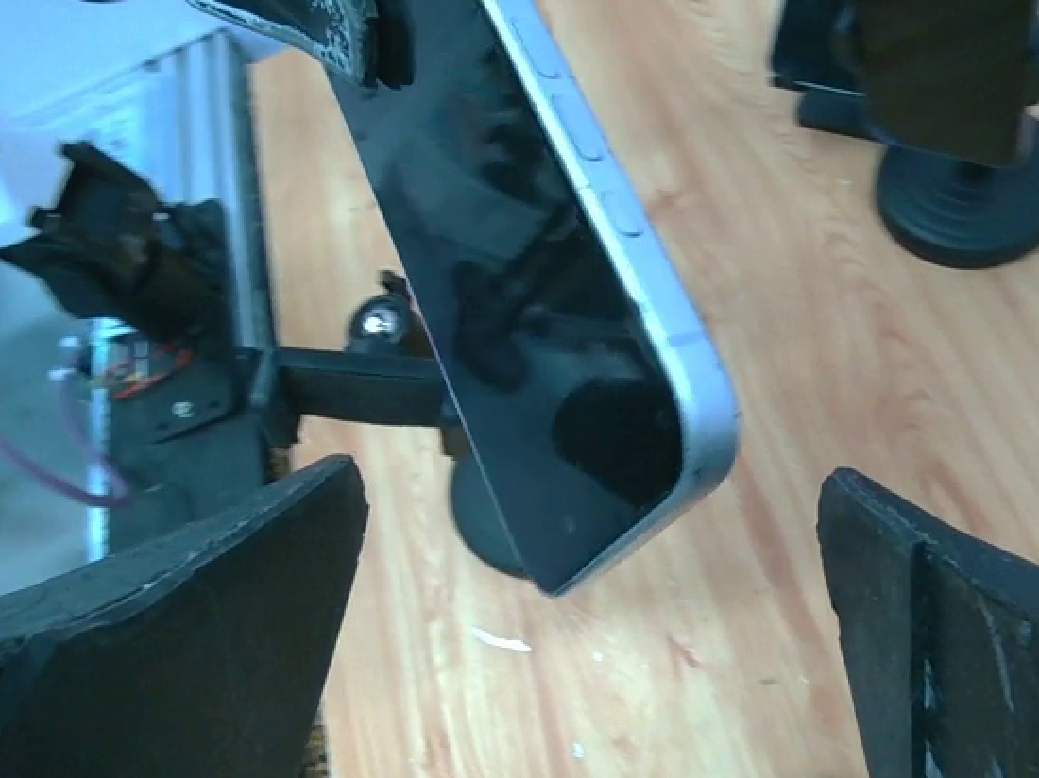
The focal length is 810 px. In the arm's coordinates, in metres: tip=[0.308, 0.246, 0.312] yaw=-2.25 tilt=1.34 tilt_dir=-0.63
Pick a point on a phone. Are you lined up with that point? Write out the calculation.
Phone: at (586, 380)
Spot straight below the gripper: (588, 478)
Error right in the picture ≈ 0.011 m
Error up in the picture ≈ -0.003 m
Picture right, in the arm's axes = (cos(yaw), sin(yaw)) = (cos(-2.25), sin(-2.25)) = (-0.628, -0.778)
Picture up, in the arm's axes = (-sin(yaw), cos(yaw)) = (0.778, -0.628)
Move = error right * picture right + error up * picture up = 0.011 * (-0.628, -0.778) + (-0.003) * (0.778, -0.628) = (-0.009, -0.007) m
Target = tip + move = (0.308, 0.246) + (-0.009, -0.007) = (0.299, 0.239) m
Length of the move = sqrt((-0.009)^2 + (-0.007)^2) = 0.011 m
Lined up (within 0.02 m)? 0.011 < 0.02, so yes
